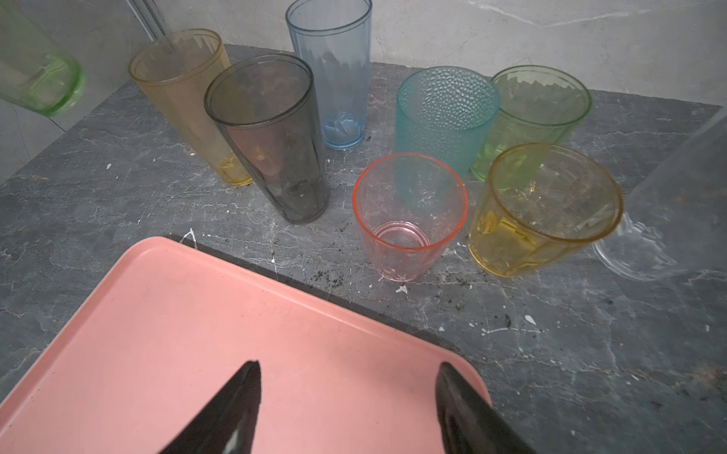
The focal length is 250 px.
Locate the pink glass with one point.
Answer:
(409,220)

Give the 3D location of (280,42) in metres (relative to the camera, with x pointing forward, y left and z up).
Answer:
(0.508, 0.133, 0.346)

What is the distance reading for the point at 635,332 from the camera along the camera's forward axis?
8.31 inches

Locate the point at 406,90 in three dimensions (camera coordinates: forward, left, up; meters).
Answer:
(0.219, -0.051, 0.111)

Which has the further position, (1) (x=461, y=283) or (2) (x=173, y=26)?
(2) (x=173, y=26)

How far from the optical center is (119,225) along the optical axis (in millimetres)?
321

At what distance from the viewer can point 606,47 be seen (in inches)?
13.28

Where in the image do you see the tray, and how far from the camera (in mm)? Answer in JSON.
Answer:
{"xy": [197, 335], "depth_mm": 242}

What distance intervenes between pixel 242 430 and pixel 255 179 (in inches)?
7.32

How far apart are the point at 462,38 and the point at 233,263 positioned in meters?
0.45

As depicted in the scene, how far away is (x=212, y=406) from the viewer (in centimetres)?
7.1

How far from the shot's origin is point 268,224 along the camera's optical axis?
0.30 m

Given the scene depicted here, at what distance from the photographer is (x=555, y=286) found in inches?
9.24

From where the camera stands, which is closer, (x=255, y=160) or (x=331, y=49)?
(x=255, y=160)

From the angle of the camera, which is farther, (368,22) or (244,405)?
(368,22)

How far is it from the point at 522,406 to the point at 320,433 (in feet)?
0.51

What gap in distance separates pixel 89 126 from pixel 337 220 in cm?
48.0

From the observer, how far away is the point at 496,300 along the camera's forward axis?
0.765ft

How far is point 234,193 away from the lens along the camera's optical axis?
32.7 cm
